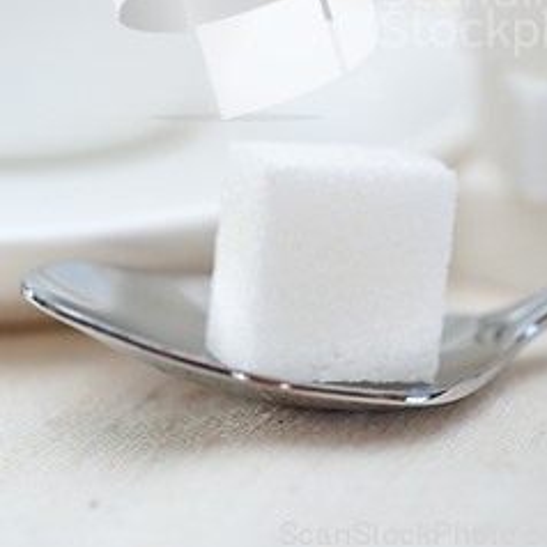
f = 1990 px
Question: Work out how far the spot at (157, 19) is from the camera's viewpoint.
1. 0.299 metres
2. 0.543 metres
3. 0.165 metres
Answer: 3. 0.165 metres

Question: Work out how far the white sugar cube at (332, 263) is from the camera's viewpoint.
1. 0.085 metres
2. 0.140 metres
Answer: 2. 0.140 metres

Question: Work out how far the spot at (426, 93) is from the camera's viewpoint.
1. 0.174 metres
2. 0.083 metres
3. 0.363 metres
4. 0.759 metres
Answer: 1. 0.174 metres

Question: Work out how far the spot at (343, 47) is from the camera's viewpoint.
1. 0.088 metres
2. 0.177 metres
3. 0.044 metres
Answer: 2. 0.177 metres

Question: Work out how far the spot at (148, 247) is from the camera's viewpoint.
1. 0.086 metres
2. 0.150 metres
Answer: 2. 0.150 metres

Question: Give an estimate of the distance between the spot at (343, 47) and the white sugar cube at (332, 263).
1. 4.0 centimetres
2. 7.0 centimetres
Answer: 1. 4.0 centimetres

